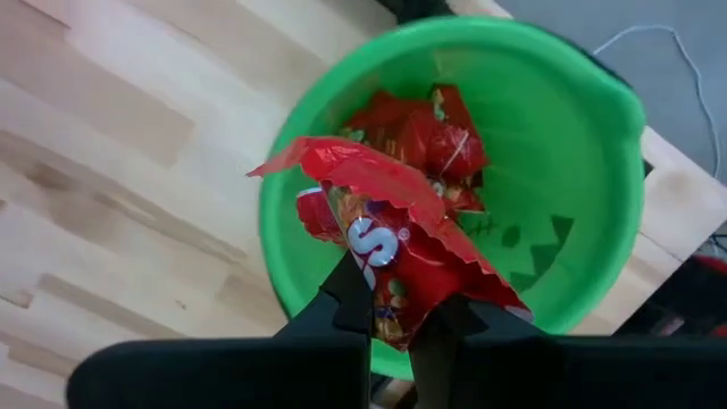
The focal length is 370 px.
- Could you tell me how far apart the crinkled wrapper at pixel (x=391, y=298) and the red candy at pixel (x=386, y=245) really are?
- 1.2 cm
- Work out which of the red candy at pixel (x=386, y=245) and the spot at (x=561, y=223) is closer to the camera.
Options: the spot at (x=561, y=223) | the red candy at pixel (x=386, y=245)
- the red candy at pixel (x=386, y=245)
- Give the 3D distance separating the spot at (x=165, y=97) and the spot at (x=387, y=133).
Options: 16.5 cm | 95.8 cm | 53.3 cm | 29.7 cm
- 16.5 cm
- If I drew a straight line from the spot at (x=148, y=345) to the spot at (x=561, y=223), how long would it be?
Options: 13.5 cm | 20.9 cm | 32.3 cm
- 20.9 cm
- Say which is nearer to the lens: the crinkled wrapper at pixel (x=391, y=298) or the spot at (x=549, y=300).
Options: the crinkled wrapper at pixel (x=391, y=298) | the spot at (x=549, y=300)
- the crinkled wrapper at pixel (x=391, y=298)
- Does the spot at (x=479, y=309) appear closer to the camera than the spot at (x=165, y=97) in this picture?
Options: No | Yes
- Yes
